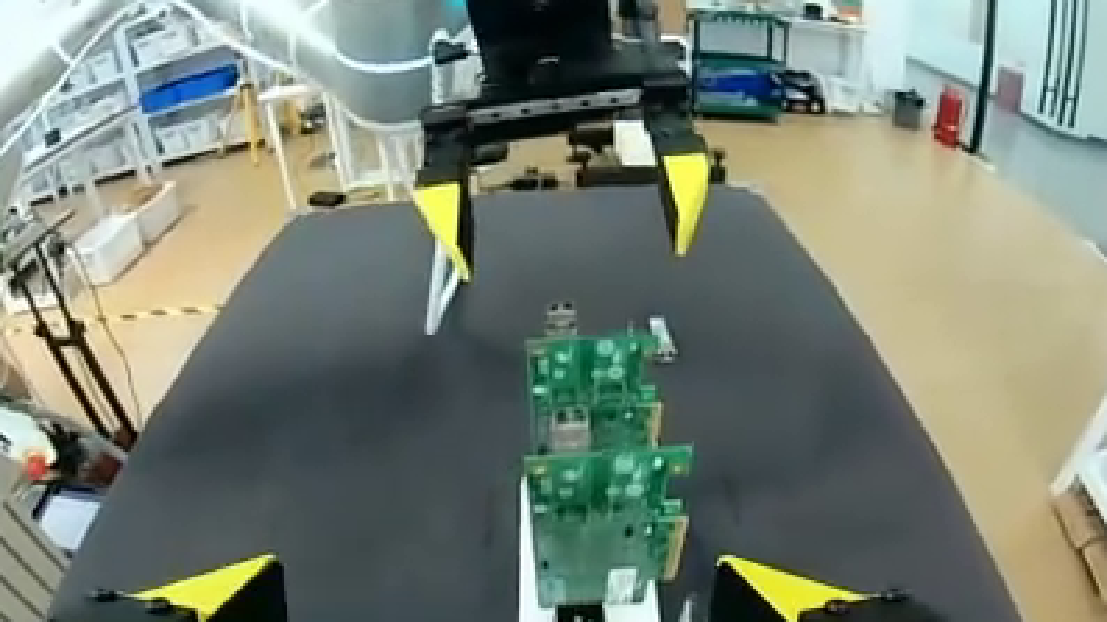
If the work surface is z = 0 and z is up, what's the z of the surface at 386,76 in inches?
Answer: It's 9.5 inches up.
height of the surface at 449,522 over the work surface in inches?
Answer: Its height is 0.0 inches.
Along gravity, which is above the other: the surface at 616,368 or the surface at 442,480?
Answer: It's the surface at 616,368.
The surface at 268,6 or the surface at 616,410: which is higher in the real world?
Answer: It's the surface at 268,6.
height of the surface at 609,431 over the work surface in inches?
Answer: Its height is 3.3 inches.
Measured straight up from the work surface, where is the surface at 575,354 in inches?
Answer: Its height is 5.3 inches.
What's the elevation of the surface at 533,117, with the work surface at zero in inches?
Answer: It's 9.1 inches up.
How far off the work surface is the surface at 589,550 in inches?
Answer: Its height is 3.2 inches.
